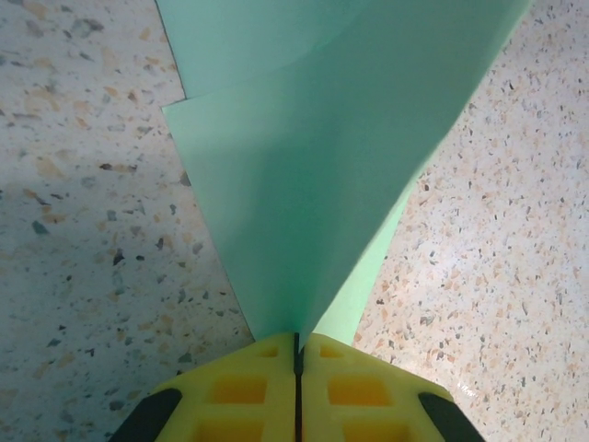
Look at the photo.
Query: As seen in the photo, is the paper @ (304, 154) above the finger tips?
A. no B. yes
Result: B
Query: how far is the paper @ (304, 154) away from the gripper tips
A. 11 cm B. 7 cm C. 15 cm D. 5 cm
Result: D
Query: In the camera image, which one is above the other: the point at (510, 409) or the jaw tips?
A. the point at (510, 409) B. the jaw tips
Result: B
